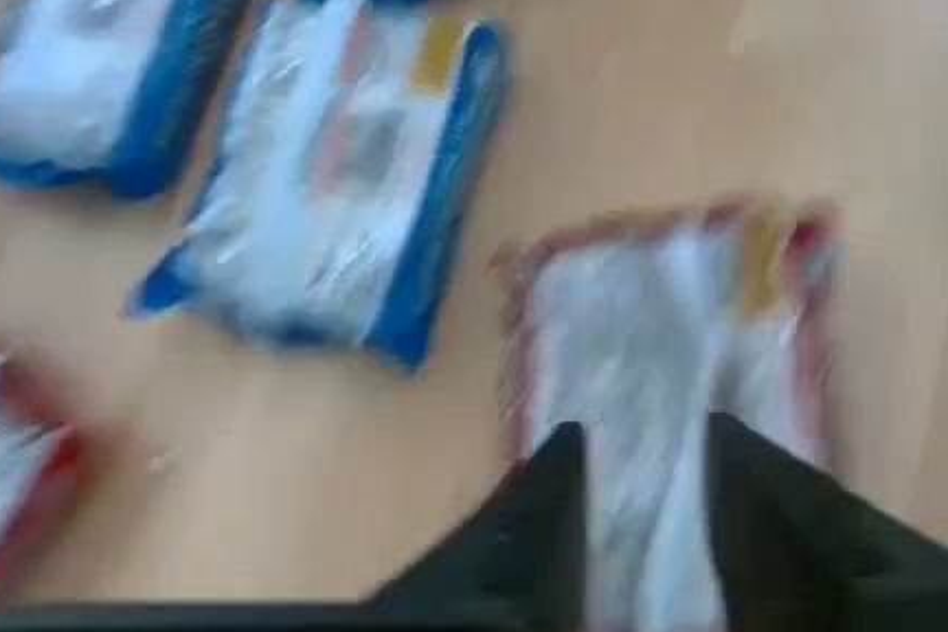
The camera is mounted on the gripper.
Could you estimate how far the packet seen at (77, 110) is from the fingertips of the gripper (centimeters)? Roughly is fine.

29 cm.

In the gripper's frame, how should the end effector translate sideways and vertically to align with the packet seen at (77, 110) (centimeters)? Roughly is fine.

Left: 20 cm; up: 4 cm.

